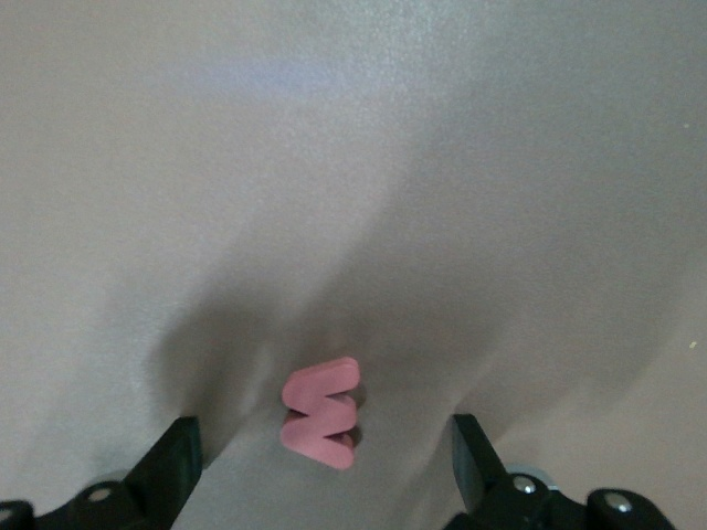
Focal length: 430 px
> Is point (74, 321) at less than 0.2 meters from the camera? True or false?
True.
> Tell which is farther away: point (681, 506) or point (85, 42). Reply in plain English.
Point (681, 506) sits farther back.
> Between point (175, 314) and point (284, 137), what's the distance? Reply in plain English.
About 0.067 meters.
> depth from camera for point (284, 137)
Reply in plain English.
The camera is 0.131 meters from point (284, 137).
> Find the distance between point (367, 45) and the camera. Reply in plain English.
Estimated at 0.127 meters.
